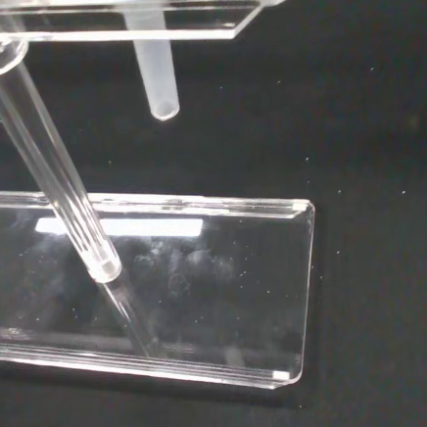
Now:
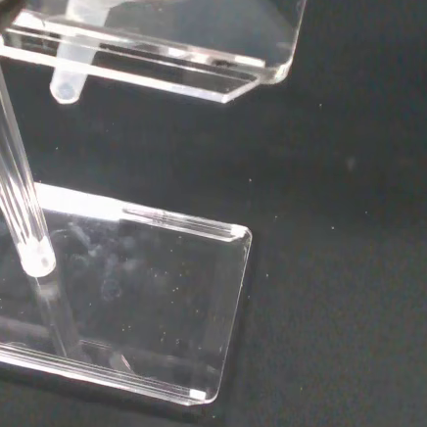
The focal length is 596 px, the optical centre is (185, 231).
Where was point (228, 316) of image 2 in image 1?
[301, 294]
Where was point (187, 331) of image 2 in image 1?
[261, 314]
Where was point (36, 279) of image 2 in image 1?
[105, 285]
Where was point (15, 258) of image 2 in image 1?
[82, 268]
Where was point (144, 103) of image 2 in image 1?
[187, 100]
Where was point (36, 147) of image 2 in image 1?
[90, 161]
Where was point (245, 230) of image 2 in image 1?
[307, 203]
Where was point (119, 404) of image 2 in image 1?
[203, 396]
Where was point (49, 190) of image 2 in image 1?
[108, 197]
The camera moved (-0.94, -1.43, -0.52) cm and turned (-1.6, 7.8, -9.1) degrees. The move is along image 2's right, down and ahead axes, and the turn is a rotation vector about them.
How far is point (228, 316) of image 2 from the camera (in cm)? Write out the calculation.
Match in image 1: (301, 294)
Lens distortion: small
Without the rotation = (301, 294) rotated by (1.6, -7.8, 9.1) degrees = (209, 287)
Parallax in y = 287 - 316 = -29 px
Pixels from centre = 287 - 231 = 56 px
Depth = (focal length · move down - pixels from centre · move ahead) / parallax = (596 · (-1.43) - 56 · (-0.52)) / (-29) = (-852.28 - (-29.12)) / (-29) = -823.16 / (-29) = 28.4 cm
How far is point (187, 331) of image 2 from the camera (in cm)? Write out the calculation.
Match in image 1: (261, 314)
Lens distortion: small
Without the rotation = (261, 314) rotated by (1.6, -7.8, 9.1) degrees = (167, 301)
Parallax in y = 301 - 331 = -30 px
Pixels from centre = 301 - 231 = 70 px
Depth = (focal length · move down - pixels from centre · move ahead) / parallax = (596 · (-1.43) - 70 · (-0.52)) / (-30) = (-852.28 - (-36.4)) / (-30) = -815.88 / (-30) = 27.2 cm
